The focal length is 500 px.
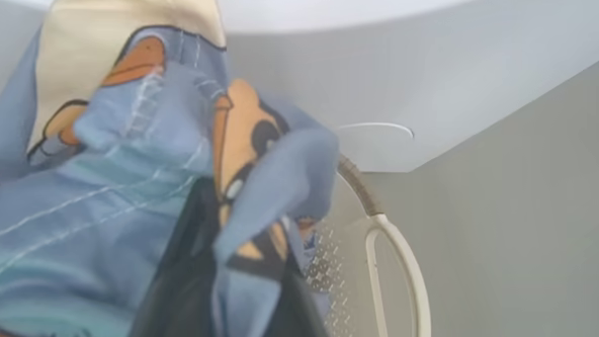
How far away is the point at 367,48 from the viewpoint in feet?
0.94

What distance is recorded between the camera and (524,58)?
335 mm

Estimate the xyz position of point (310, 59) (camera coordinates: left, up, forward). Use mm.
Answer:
(-6, 63, 285)

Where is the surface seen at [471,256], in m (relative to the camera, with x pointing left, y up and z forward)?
(-0.177, -0.090, 0.562)

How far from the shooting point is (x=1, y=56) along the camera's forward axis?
0.23 metres

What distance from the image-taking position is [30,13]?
209 mm

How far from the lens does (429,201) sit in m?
0.56

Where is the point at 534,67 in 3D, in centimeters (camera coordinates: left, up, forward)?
(-16.0, 7.0, 35.3)

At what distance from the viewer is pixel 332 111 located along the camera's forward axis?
362 mm

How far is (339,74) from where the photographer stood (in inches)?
12.21

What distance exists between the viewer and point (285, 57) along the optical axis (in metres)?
0.28

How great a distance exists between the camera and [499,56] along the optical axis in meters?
0.33

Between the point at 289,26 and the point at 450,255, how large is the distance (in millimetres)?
372
